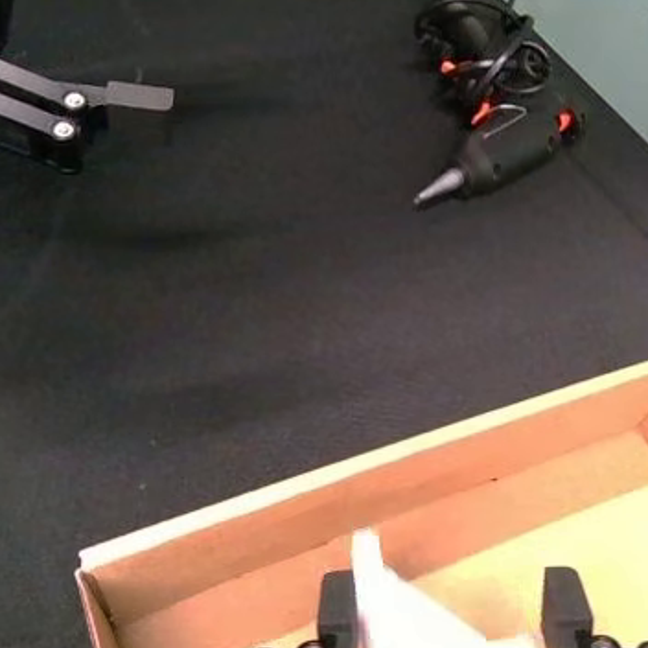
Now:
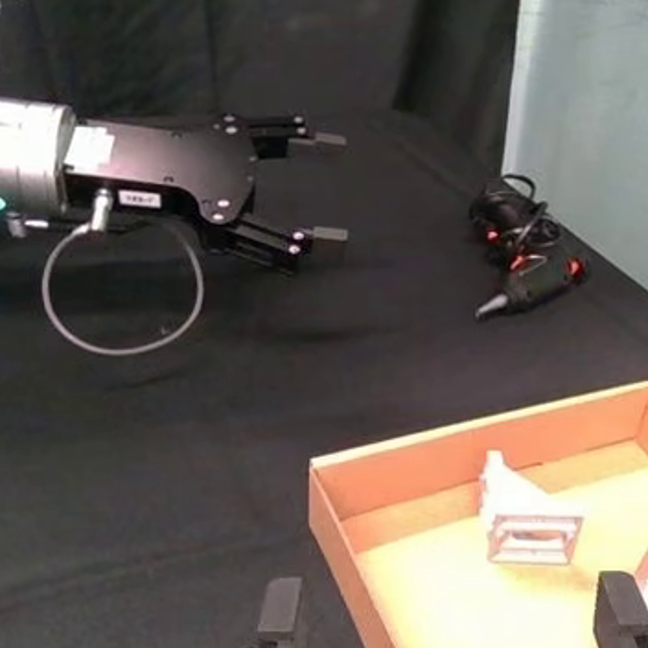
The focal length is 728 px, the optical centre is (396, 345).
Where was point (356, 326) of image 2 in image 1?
[229, 220]
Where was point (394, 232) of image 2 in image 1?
[307, 52]
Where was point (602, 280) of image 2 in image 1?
[604, 141]
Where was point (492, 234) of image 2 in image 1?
[447, 66]
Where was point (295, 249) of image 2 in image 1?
[67, 129]
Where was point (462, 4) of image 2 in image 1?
out of view
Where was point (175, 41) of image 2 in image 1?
out of view
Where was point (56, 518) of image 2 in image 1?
out of view
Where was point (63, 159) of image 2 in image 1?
out of view
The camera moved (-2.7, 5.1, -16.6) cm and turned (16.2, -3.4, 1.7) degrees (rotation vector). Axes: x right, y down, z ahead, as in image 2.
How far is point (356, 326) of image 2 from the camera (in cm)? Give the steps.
In image 1: (229, 220)
Lens distortion: small
Corrected for the turn = (229, 220) rotated by (-16.2, 3.4, -1.7) degrees = (275, 432)
Disparity in y = 432 - 326 = 106 px
Pixels from centre = 432 - 345 = 87 px
Depth = (focal length * move down - pixels from centre * move ahead) / disparity = (728 * 5.1 - 87 * (-16.6)) / 106 = (3712.8 - (-1444.2)) / 106 = 5157 / 106 = 48.7 cm
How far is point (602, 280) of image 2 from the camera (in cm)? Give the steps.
In image 1: (604, 141)
Lens distortion: small
Corrected for the turn = (604, 141) rotated by (-16.2, 3.4, -1.7) degrees = (640, 344)
Disparity in y = 344 - 280 = 64 px
Pixels from centre = 344 - 345 = -1 px
Depth = (focal length * move down - pixels from centre * move ahead) / disparity = (728 * 5.1 - (-1) * (-16.6)) / 64 = (3712.8 - 16.6) / 64 = 3696.2 / 64 = 57.8 cm
